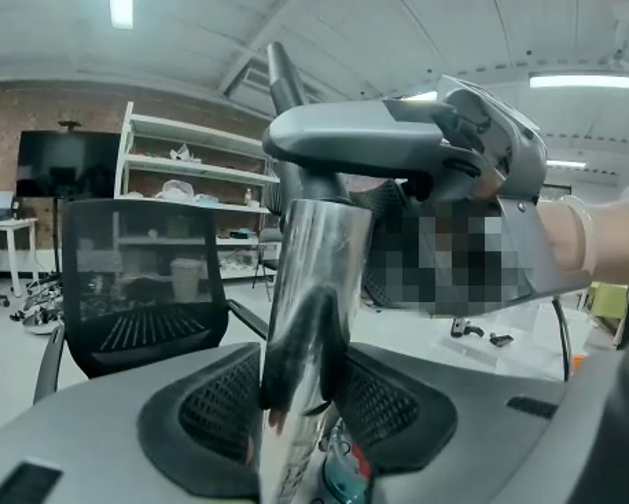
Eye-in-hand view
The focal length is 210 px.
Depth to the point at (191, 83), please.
2418 mm
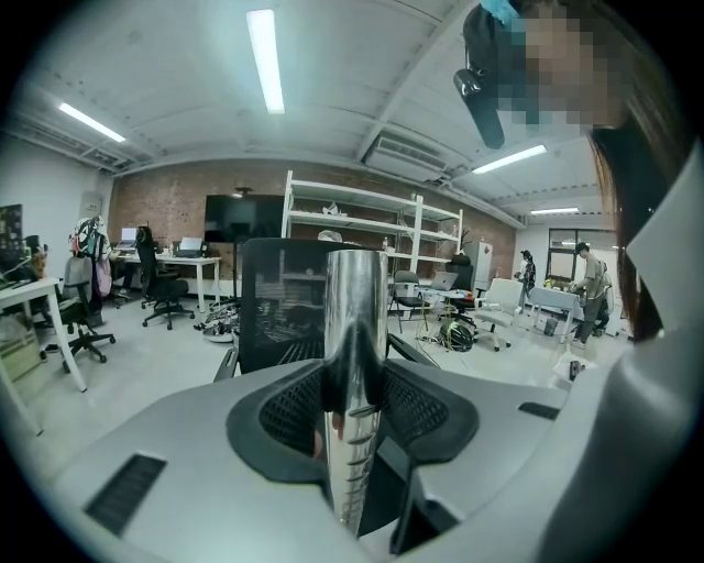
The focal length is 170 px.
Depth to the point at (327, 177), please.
2846 mm
